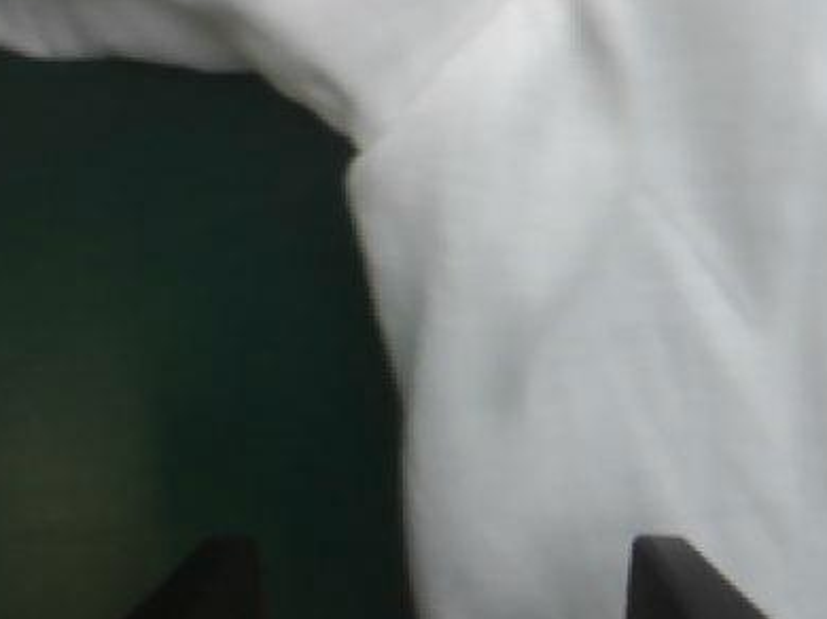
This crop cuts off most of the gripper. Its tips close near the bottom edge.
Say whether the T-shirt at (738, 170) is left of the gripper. no
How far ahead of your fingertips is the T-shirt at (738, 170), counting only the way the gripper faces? Roughly 1.1 inches ahead of the tips.
